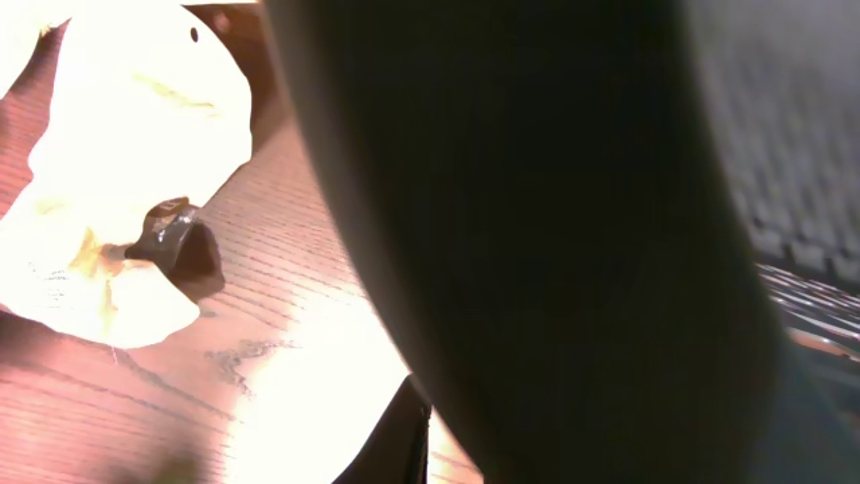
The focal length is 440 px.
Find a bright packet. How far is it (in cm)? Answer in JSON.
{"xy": [135, 148], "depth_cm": 23.3}
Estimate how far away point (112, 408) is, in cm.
30.6
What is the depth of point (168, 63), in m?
0.25
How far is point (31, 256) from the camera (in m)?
0.24
